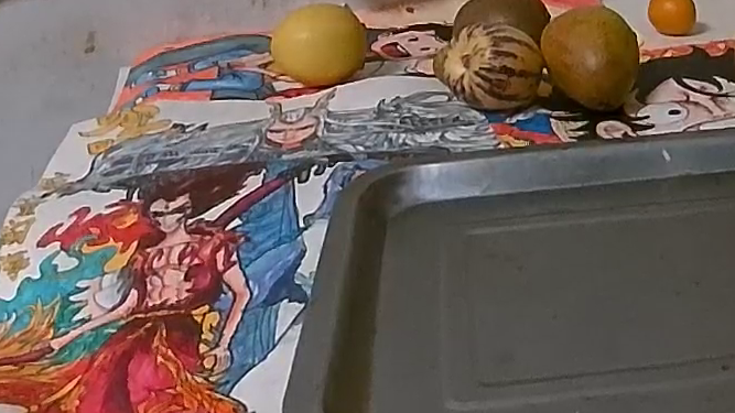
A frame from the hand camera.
<question>Horizontal direction for moving the striped melon to the yellow lemon? (left/right)</question>
<answer>left</answer>
<question>how far and which way, in camera directions (left/right, up/down, forward/back), is the striped melon at [490, 71] from the empty metal tray at [381, 188]?</question>
<answer>right: 5.4cm, up: 6.9cm, forward: 6.7cm</answer>
<question>Is the yellow lemon too wide to fit in the gripper, which opens to 3cm?</question>
<answer>yes</answer>
